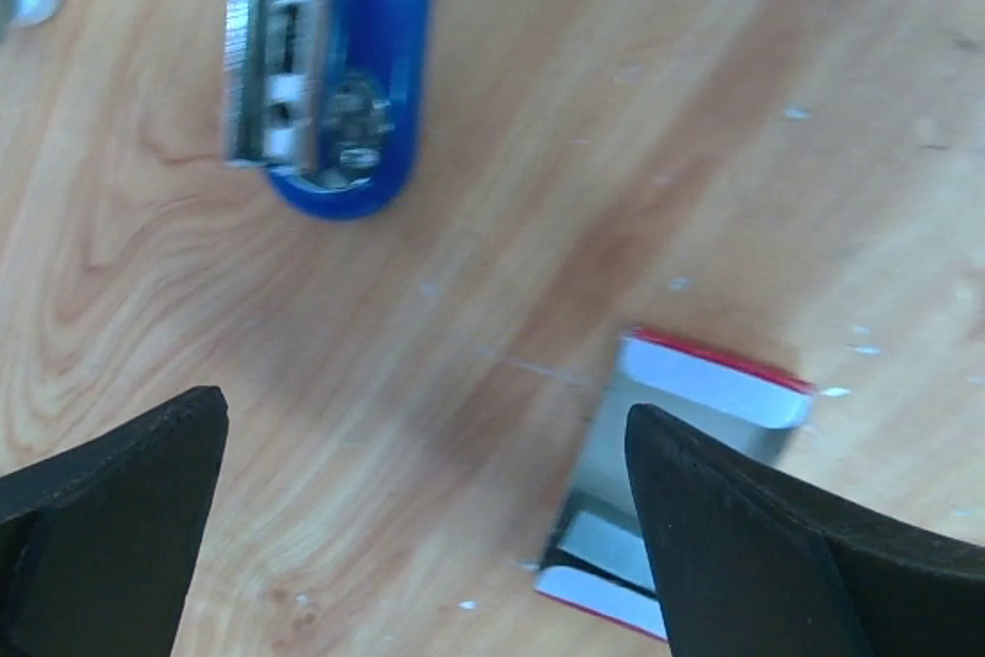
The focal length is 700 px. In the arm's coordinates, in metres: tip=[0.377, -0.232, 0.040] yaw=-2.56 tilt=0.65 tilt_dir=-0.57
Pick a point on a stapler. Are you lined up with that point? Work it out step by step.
Stapler: pixel (329, 4)
Spot straight below the gripper: (452, 372)
Error right in the picture ≈ -0.017 m
Error up in the picture ≈ 0.079 m
Picture right, in the arm's axes = (cos(yaw), sin(yaw)) = (cos(-2.56), sin(-2.56)) = (-0.836, -0.549)
Picture up, in the arm's axes = (-sin(yaw), cos(yaw)) = (0.549, -0.836)
Move = error right × picture right + error up × picture up = -0.017 × (-0.836, -0.549) + 0.079 × (0.549, -0.836) = (0.058, -0.057) m
New position = tip + move = (0.377, -0.232) + (0.058, -0.057) = (0.435, -0.289) m
Distance to move = √(0.058² + (-0.057)²) = 0.081 m
Lined up (within 0.02 m)? 0.081 ≥ 0.02, so no
